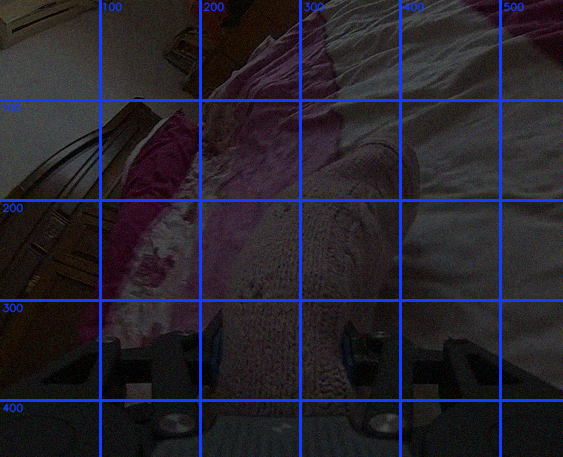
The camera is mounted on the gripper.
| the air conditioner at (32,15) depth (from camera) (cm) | 147.3 |
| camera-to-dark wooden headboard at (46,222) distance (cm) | 121.3 |
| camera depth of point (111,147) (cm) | 164.0 |
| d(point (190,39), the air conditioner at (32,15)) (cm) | 118.4 |
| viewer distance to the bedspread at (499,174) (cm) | 24.4 |
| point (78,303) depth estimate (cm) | 106.2 |
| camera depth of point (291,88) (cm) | 77.8 |
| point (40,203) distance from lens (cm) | 122.7 |
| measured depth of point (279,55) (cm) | 98.6 |
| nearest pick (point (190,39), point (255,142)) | point (255,142) |
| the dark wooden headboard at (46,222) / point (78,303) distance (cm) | 40.4 |
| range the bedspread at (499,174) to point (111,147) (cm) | 178.3 |
